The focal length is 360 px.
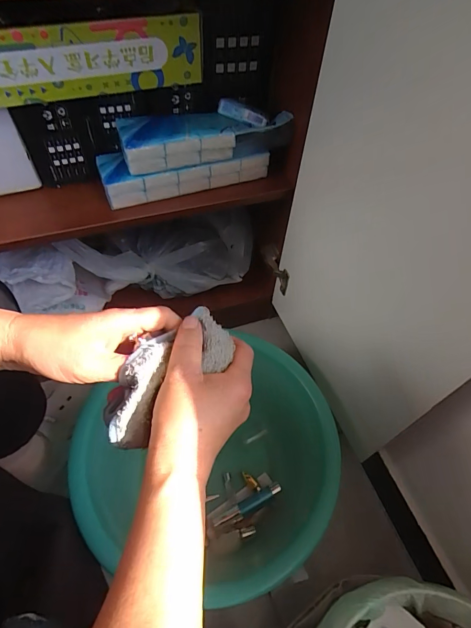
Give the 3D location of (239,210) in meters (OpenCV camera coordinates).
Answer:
(0.007, -0.203, 0.715)

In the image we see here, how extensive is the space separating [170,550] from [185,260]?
570 mm

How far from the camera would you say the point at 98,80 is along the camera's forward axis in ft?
1.414

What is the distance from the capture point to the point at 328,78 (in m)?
0.429

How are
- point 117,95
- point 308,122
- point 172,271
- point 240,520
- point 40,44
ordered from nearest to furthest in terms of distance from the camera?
1. point 40,44
2. point 117,95
3. point 308,122
4. point 240,520
5. point 172,271

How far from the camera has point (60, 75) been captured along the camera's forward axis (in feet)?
1.358

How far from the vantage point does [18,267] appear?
2.009ft

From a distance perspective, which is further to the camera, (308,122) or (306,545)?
(308,122)

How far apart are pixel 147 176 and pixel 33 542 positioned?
1.532 feet

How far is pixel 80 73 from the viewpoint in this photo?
42.2 centimetres

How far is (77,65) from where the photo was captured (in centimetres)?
41.5

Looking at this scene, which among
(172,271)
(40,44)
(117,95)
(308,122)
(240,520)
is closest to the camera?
(40,44)

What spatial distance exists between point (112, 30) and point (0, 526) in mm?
545

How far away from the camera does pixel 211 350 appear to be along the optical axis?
10.78 inches

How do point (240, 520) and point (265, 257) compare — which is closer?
point (240, 520)

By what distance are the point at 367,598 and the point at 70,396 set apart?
0.548 metres

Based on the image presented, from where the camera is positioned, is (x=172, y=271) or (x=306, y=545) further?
(x=172, y=271)

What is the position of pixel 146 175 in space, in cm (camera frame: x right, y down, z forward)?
(-12.6, -19.6, 51.5)

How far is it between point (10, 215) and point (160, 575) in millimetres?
526

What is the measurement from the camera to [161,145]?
0.481m

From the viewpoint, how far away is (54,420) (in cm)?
62.9

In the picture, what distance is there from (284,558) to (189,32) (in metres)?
0.651

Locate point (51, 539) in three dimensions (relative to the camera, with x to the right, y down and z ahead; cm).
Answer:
(-20.5, 25.1, 40.6)
